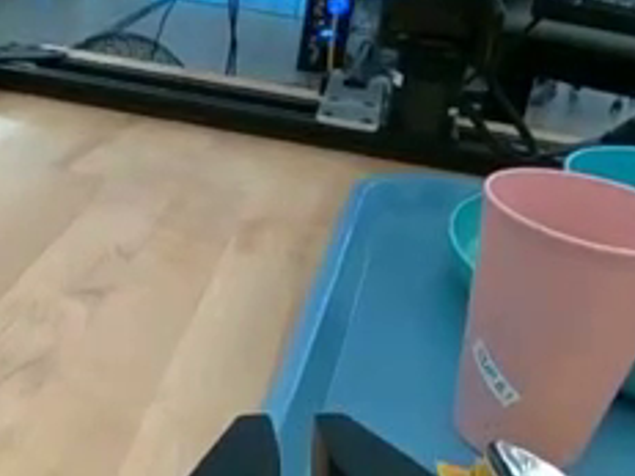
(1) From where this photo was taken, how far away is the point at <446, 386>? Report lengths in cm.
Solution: Looks like 43 cm.
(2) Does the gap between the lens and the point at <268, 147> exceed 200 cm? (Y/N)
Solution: N
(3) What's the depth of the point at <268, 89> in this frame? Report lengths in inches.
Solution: That's 33 in.
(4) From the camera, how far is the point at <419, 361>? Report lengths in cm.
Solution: Maybe 44 cm.
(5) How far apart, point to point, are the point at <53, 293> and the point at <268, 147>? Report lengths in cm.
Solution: 30 cm
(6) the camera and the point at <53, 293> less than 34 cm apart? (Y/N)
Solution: N
